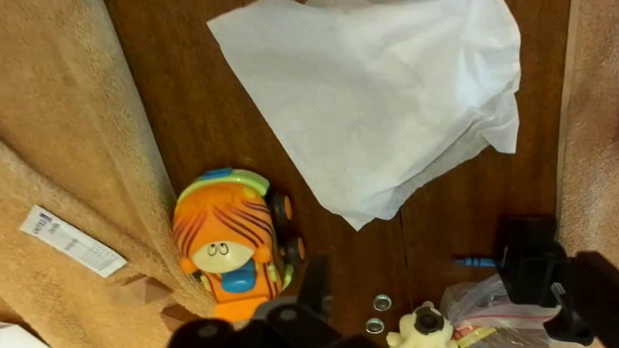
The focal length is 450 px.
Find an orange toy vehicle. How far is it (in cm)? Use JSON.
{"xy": [234, 255], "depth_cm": 34.3}
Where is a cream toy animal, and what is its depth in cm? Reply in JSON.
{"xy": [422, 345], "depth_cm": 41.9}
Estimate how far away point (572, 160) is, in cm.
38.6
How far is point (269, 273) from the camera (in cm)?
37.6
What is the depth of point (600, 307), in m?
0.140
